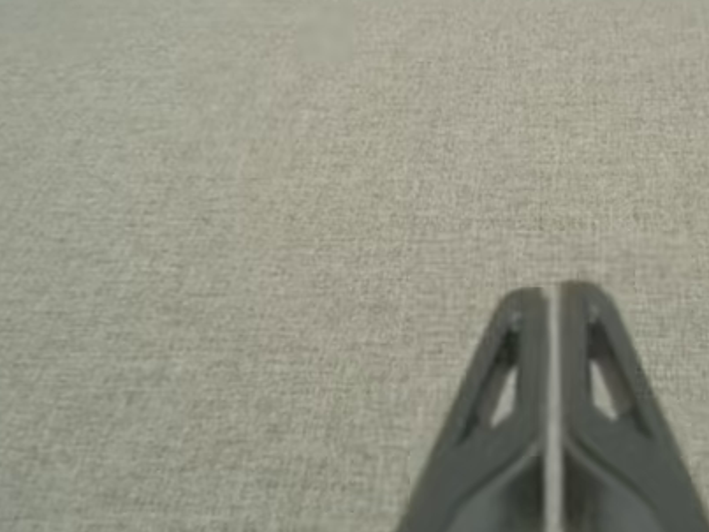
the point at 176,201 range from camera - 274 millimetres.
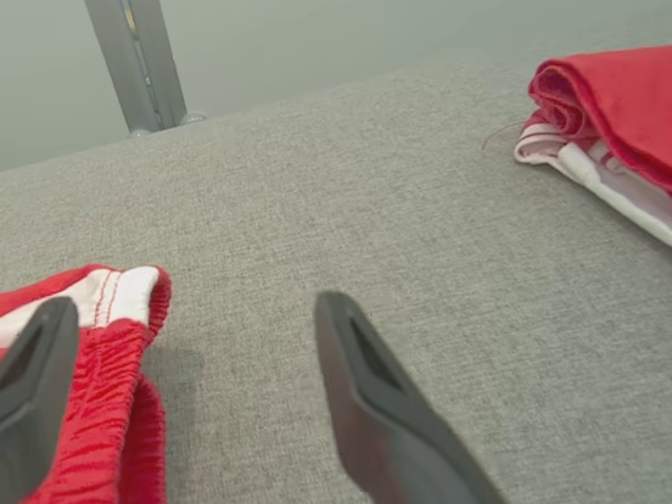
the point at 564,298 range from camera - 228 millimetres.
